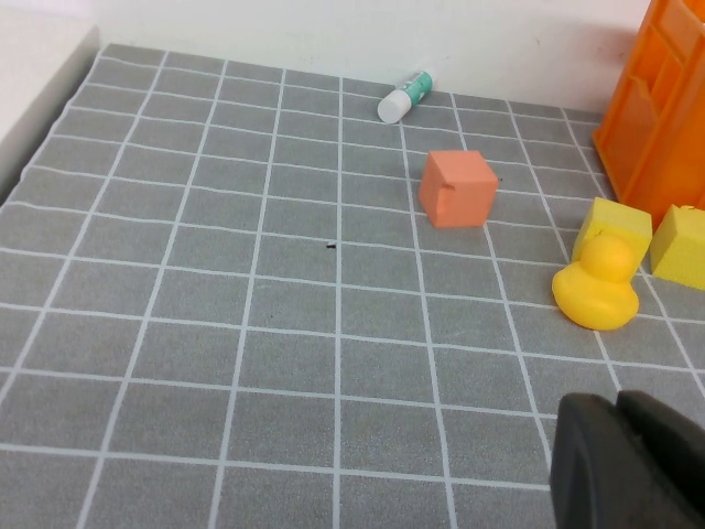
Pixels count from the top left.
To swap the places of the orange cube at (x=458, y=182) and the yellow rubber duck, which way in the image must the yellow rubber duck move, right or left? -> left
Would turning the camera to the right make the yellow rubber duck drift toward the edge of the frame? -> no
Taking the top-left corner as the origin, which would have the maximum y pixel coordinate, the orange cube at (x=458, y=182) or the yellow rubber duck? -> the yellow rubber duck
